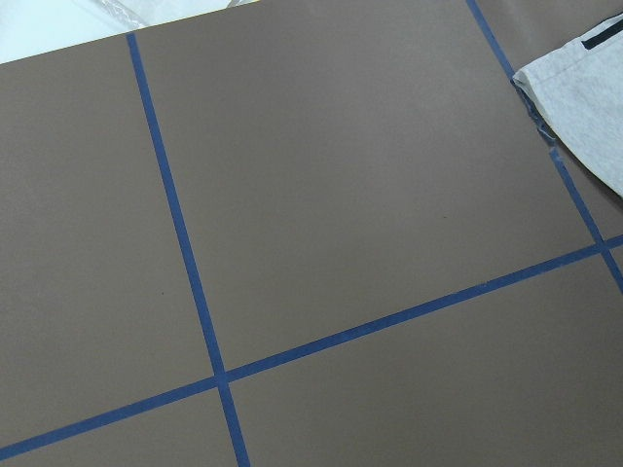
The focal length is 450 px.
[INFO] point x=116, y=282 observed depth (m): 0.436
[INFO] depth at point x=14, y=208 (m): 0.453
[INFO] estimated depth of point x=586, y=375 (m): 0.425
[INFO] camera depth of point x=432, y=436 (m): 0.406
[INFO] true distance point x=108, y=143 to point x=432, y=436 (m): 0.432
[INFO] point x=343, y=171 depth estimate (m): 0.477
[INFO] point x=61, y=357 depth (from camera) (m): 0.414
